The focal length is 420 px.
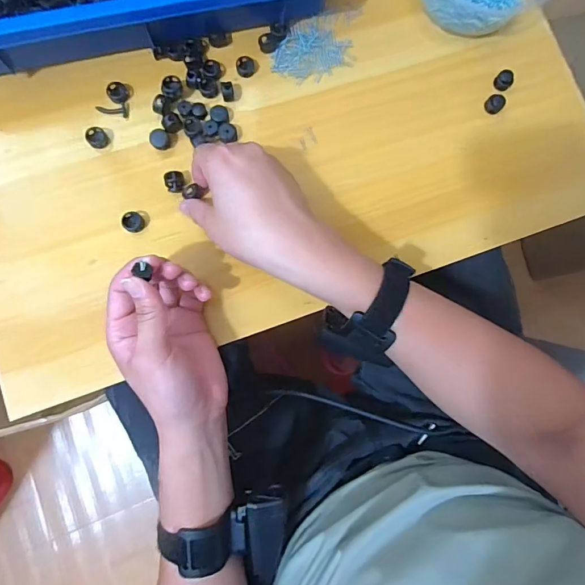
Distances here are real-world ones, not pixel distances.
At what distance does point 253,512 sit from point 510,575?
6.98 inches

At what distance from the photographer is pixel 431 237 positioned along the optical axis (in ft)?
1.273

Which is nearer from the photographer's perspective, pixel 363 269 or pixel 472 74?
pixel 363 269

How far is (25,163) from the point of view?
0.368 m

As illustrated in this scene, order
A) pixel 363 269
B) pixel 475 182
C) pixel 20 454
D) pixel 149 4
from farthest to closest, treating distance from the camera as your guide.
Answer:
1. pixel 20 454
2. pixel 475 182
3. pixel 149 4
4. pixel 363 269

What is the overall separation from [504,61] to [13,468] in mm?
1011

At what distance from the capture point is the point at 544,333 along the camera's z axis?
2.938 ft

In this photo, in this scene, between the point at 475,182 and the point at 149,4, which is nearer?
the point at 149,4

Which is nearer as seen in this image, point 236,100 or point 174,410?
point 174,410

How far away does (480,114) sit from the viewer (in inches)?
15.98

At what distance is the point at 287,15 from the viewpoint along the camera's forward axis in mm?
388

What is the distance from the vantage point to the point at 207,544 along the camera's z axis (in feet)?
1.044

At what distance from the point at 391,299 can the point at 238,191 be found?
0.132 meters

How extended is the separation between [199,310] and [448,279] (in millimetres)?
240

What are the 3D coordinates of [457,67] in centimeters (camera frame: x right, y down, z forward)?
(16.8, -23.0, 41.2)

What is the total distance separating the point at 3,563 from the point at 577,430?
3.218 ft

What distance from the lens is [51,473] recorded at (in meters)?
0.815

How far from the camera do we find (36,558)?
2.632 ft

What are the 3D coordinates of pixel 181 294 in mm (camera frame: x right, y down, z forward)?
(-92, 1, 347)

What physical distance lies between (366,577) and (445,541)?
0.062 metres

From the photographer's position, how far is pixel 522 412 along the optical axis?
289 millimetres

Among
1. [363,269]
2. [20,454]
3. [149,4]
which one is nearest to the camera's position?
[363,269]

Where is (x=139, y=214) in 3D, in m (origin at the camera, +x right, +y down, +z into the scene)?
(-0.134, -0.069, 0.367)
